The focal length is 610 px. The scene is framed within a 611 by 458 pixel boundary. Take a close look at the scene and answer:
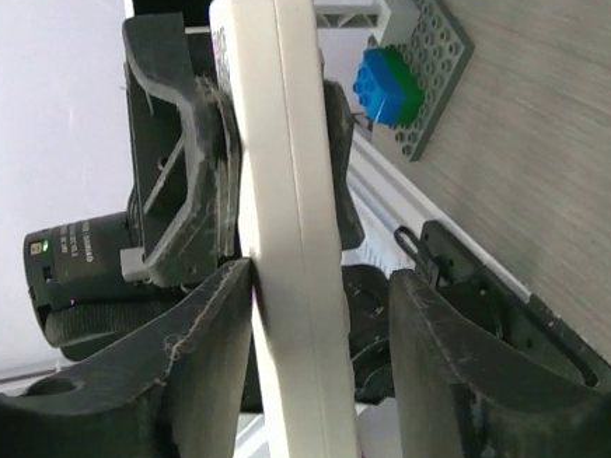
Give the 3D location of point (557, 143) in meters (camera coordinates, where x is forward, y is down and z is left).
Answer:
(0.372, -0.054, -0.158)

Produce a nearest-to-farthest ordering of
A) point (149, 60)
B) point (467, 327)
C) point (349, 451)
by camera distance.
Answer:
point (467, 327) → point (349, 451) → point (149, 60)

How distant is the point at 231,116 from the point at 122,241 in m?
0.17

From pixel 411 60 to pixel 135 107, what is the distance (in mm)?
339

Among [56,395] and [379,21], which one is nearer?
[56,395]

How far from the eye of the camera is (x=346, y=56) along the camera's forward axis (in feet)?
2.10

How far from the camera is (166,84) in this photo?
0.17m

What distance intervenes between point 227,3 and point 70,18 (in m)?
0.47

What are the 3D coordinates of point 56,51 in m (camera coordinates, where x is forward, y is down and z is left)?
(0.548, -0.161, 0.223)

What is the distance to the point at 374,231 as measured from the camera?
2.066 ft

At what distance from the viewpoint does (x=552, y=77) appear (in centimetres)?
36.7

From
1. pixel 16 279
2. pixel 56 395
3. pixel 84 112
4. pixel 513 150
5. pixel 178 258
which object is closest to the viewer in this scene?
pixel 56 395

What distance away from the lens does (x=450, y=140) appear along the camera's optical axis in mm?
484

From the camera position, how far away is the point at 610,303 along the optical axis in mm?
350

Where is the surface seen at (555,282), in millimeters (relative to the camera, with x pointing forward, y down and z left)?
(391, 35, -165)

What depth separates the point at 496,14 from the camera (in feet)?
1.34

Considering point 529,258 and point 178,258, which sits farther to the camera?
point 529,258

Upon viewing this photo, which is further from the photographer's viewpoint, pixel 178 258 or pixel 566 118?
pixel 566 118

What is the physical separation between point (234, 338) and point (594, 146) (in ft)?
0.98

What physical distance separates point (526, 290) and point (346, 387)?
31.1 cm

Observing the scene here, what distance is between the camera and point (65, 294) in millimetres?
272

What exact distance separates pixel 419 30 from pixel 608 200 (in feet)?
0.71

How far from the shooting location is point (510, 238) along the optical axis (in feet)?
1.41
